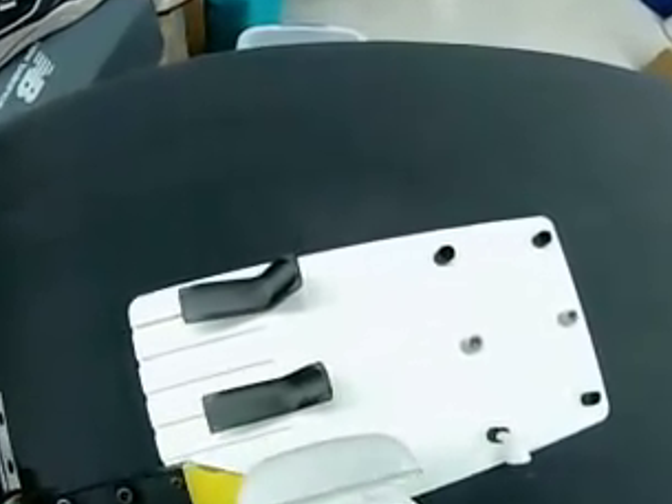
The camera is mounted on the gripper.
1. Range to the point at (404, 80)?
approx. 363 mm
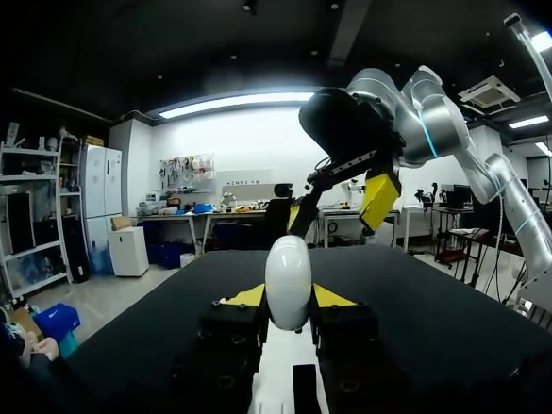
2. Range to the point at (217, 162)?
approx. 3223 mm
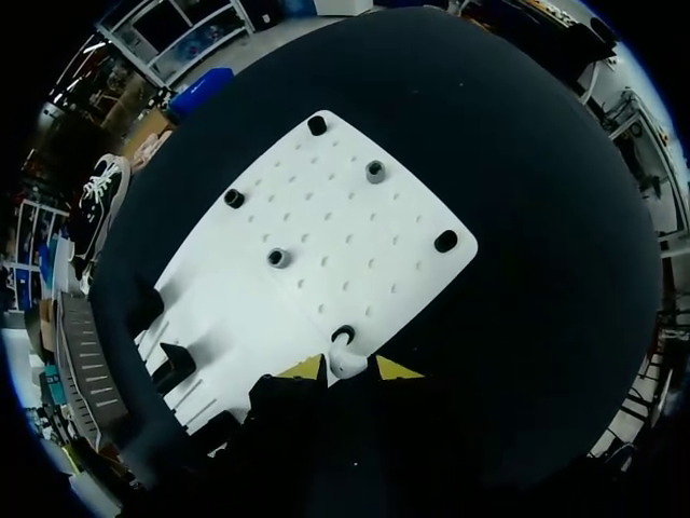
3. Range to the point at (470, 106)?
approx. 142 mm
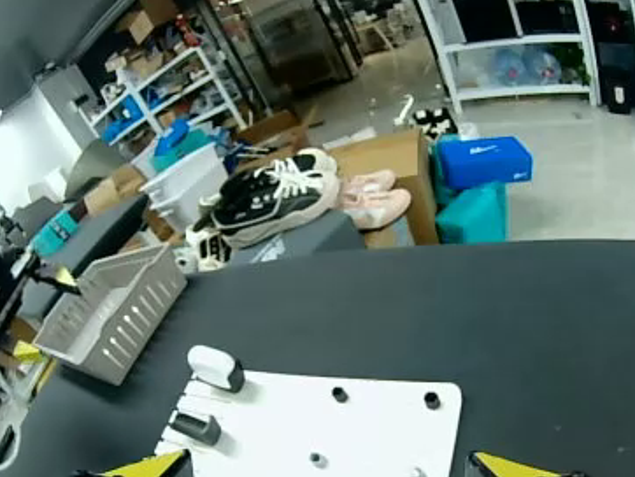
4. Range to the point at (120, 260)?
approx. 678 mm
